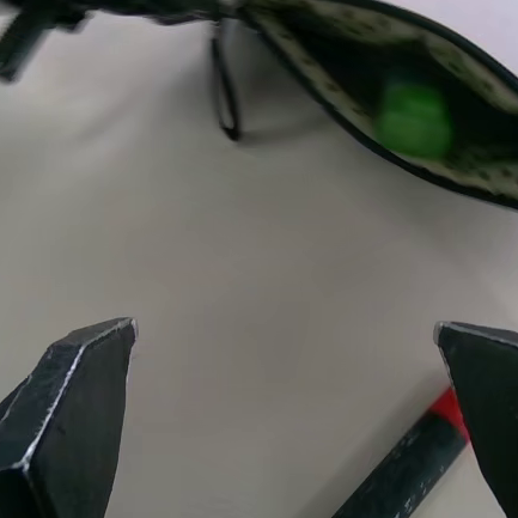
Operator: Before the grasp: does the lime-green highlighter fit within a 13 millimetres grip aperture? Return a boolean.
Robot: False
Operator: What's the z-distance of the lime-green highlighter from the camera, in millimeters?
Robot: 200
